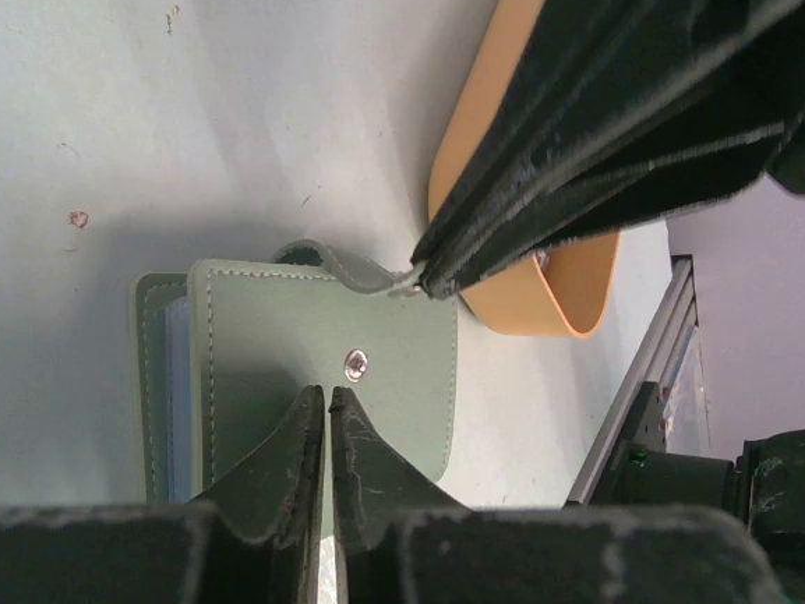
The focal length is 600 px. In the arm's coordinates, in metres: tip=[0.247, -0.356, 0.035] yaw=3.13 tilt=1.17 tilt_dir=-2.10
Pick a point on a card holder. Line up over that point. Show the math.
Card holder: pixel (286, 314)
Spot straight below the gripper: (251, 394)
Gap right in the picture ≈ -0.014 m (measured parallel to the ground, though from here the point appears right of the landing spot)
Gap up in the picture ≈ 0.020 m
Picture right, in the arm's axes = (cos(yaw), sin(yaw)) = (cos(3.13), sin(3.13)) = (-1.000, 0.012)
Picture up, in the arm's axes = (-sin(yaw), cos(yaw)) = (-0.012, -1.000)
Move = gap right × picture right + gap up × picture up = -0.014 × (-1.000, 0.012) + 0.020 × (-0.012, -1.000) = (0.014, -0.020) m
Target = tip + move = (0.247, -0.356) + (0.014, -0.020) = (0.261, -0.376) m
Distance to move = √(0.014² + (-0.020)²) = 0.024 m
Lined up before the move (within 0.02 m)? 0.024 ≥ 0.02, so no
